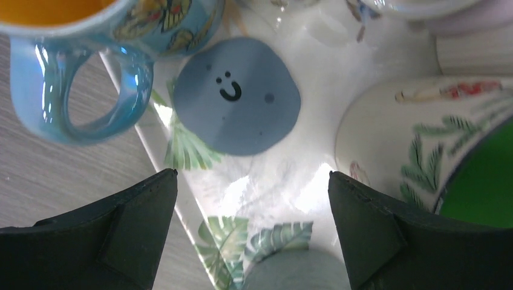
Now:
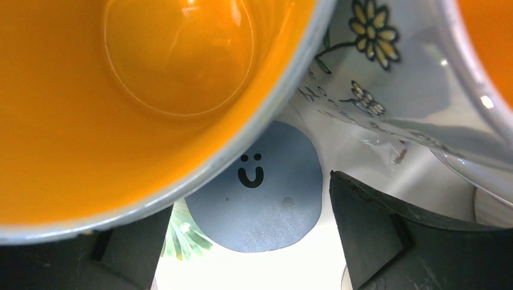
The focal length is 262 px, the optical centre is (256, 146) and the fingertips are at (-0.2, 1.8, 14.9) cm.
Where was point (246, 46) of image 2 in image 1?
out of view
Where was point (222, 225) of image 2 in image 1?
[225, 140]
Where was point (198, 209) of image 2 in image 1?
[202, 133]
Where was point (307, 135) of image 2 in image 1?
[261, 40]
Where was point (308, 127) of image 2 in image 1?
[258, 34]
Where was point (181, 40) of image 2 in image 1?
out of view
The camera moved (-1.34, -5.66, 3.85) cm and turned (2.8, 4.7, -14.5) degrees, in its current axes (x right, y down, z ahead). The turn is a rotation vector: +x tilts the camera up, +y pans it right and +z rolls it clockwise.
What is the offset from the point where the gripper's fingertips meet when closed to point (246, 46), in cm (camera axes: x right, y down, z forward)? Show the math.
In image 1: out of view, so can't triangulate
Depth ≈ 13.0 cm
Right of the camera = (x − centre x) × depth ÷ focal length = (246 − 256) × 13.0 ÷ 262 = -0.5 cm
Down from the camera = (y − centre y) × depth ÷ focal length = (46 − 146) × 13.0 ÷ 262 = -5.0 cm
Offset = (right, down, depth) − fingertips = (-0.5, -5.0, 13.0) − (-0.2, 1.8, 14.9) = (-0.3, -6.8, -1.9) cm
Between the fingers? no
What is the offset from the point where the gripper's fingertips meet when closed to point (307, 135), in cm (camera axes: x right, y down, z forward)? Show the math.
In image 1: (261, 40)
Lens distortion: small
Without the rotation = (261, 40) rotated by (-2.8, -4.7, 14.5) degrees = (264, 57)
Parallax in y = 57 − 135 = -78 px
Pixels from centre = 57 − 146 = -89 px
Depth = (focal length × move down − pixels from centre × move ahead) ÷ parallax = (262 × (-5.66) − (-89) × 3.85) ÷ (-78) = (-1482.92 − (-342.65)) ÷ (-78) = -1140.27 ÷ (-78) = 14.6 cm
Right of the camera = (x − centre x) × depth ÷ focal length = (307 − 256) × 14.6 ÷ 262 = 2.8 cm
Down from the camera = (y − centre y) × depth ÷ focal length = (135 − 146) × 14.6 ÷ 262 = -0.6 cm
Offset = (right, down, depth) − fingertips = (2.8, -0.6, 14.6) − (-0.2, 1.8, 14.9) = (3.0, -2.4, -0.3) cm
Between the fingers? no
